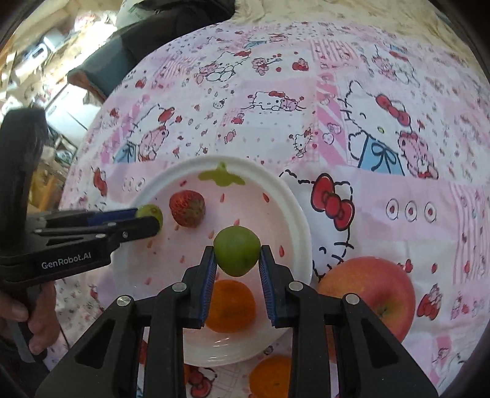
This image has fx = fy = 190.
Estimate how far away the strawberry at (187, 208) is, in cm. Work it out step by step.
Real span ≈ 3.4 cm
Endpoints: (187, 190), (187, 226)
Apparent span = 226 - 190 = 36 px
Depth = focal length · real span / apparent span = 190 · 3.4 / 36 = 17.9 cm
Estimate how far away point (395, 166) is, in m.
0.126
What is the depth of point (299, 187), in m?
0.156
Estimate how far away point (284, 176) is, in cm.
16.3
